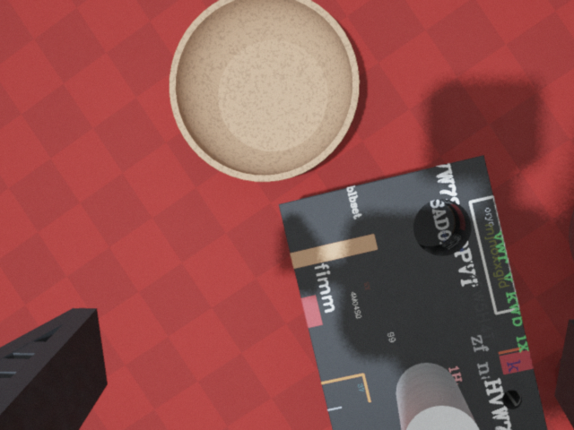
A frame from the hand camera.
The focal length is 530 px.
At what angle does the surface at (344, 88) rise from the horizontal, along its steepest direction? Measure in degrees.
59°
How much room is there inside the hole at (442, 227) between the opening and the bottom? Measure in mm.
53 mm
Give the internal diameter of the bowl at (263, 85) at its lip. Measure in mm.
102 mm
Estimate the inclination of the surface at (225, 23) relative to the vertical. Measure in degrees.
25°
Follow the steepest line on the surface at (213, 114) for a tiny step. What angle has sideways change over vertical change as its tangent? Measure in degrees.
47°
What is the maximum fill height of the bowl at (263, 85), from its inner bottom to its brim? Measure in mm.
31 mm
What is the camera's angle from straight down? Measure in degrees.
9°
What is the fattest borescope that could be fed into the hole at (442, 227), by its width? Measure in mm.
29 mm
